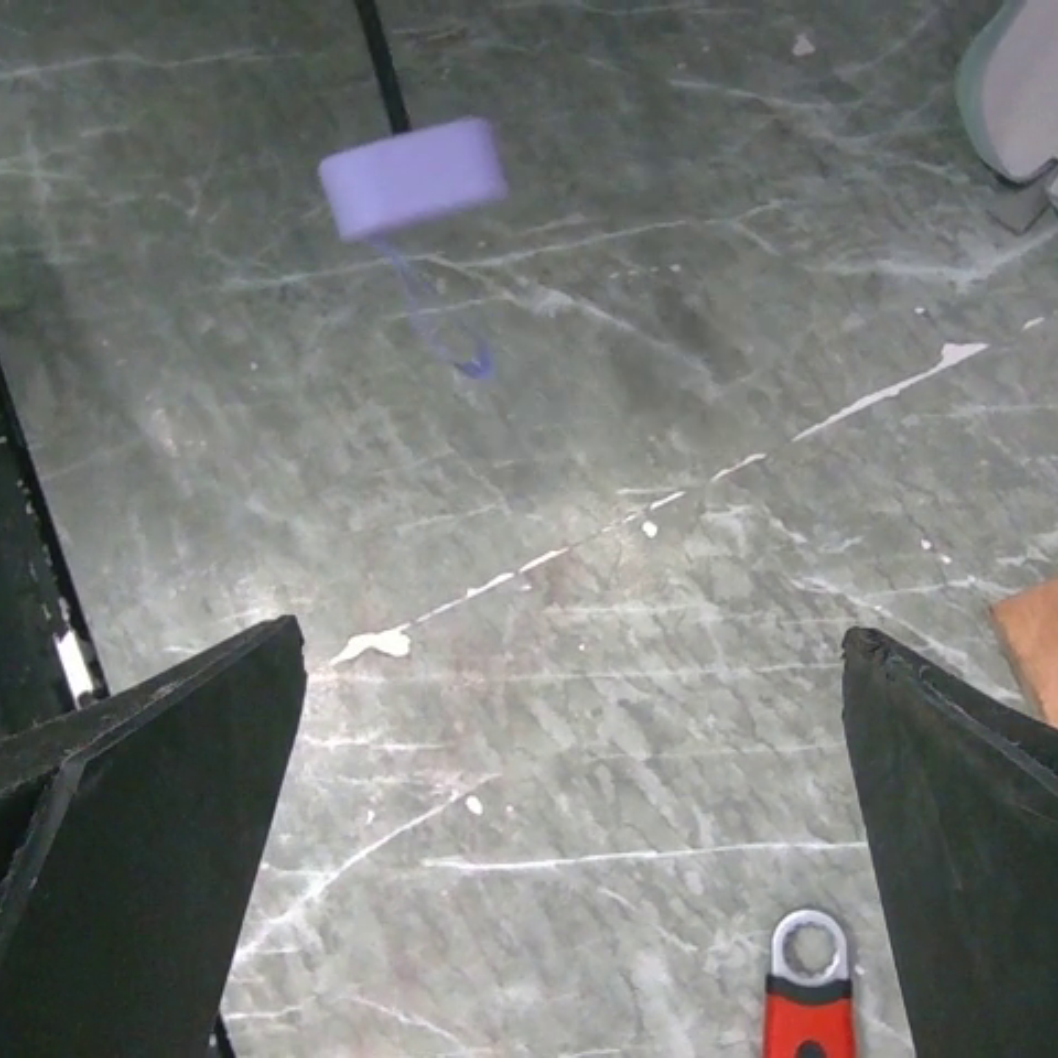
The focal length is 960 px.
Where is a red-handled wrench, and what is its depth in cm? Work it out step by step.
Position in the image: (810, 997)
Opposite edges: (768, 983), (849, 983)
Apparent size = 849 - 768 = 81 px
Real size: about 3.2 cm
Depth = focal length * real size / apparent size = 960 * 3.2 / 81 = 37.9 cm
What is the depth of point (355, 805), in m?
0.417
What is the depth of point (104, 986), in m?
0.091
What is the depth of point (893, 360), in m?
0.442
